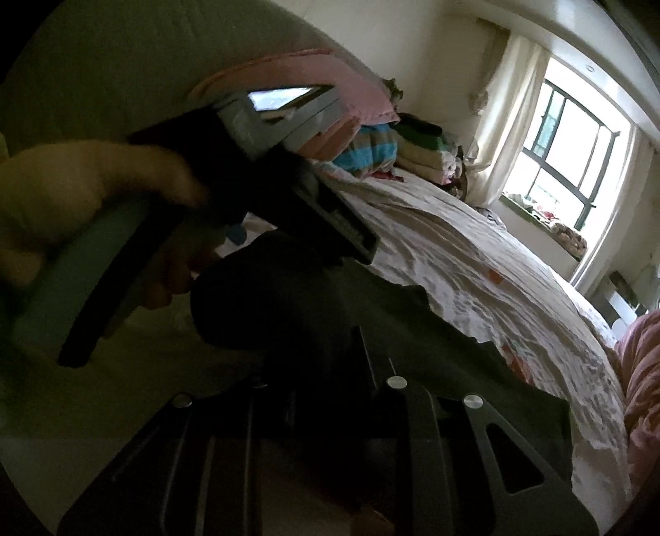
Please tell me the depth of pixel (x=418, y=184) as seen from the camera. Roughly 122.9 centimetres.
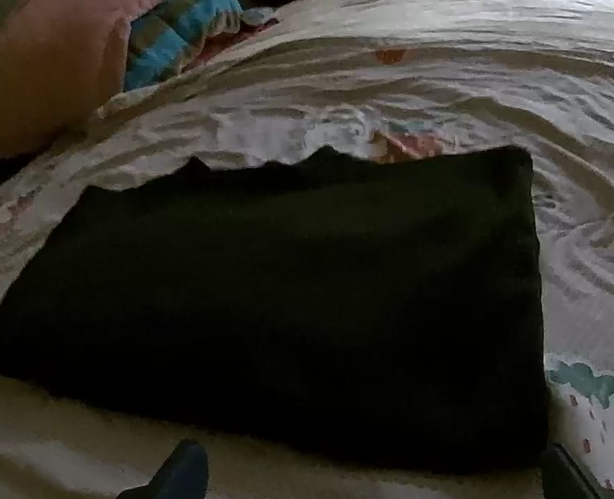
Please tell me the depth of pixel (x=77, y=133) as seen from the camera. Roughly 70.6 centimetres.
